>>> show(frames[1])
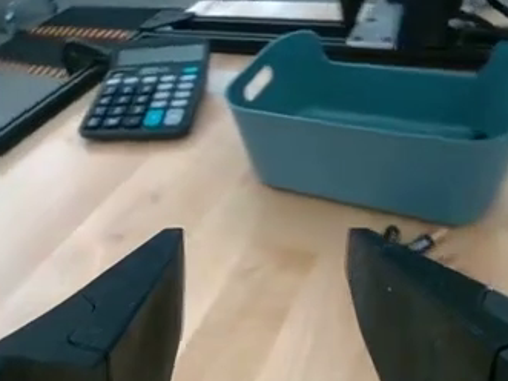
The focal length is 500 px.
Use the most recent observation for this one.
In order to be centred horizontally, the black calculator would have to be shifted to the right.
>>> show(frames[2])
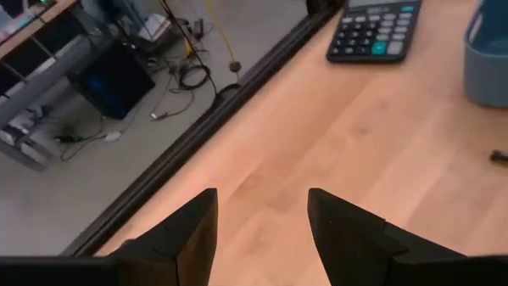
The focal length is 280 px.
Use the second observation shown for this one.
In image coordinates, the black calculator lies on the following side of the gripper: right.
